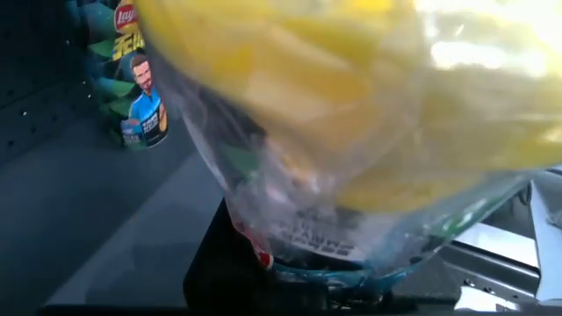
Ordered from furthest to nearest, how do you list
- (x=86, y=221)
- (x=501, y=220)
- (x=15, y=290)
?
(x=501, y=220) → (x=86, y=221) → (x=15, y=290)

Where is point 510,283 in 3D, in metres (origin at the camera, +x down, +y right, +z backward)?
(0.181, 0.346, -0.440)

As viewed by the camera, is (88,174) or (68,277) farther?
(88,174)

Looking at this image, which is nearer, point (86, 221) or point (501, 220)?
point (86, 221)

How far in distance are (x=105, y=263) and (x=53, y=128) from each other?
7.40 inches

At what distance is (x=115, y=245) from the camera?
264mm

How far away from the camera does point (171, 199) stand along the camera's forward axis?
0.307 meters

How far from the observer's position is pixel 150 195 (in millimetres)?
306

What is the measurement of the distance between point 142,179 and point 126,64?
0.121 m

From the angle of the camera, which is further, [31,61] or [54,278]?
[31,61]

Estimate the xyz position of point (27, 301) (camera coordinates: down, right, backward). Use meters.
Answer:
(0.107, -0.198, -0.223)

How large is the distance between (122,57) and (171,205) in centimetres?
15.0

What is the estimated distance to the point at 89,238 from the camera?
0.264 m

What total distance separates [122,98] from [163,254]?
6.25 inches

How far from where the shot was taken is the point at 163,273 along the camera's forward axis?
25.5 cm

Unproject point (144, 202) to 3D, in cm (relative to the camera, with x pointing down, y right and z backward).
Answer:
(4.0, -14.3, -30.0)

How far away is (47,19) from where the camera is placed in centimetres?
28.4

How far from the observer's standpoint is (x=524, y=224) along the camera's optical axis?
49.9 cm

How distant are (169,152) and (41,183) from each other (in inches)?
5.08

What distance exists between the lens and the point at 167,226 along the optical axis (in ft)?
0.939

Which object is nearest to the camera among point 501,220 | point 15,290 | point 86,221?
point 15,290

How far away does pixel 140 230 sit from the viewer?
278 mm

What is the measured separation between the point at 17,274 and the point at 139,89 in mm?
190
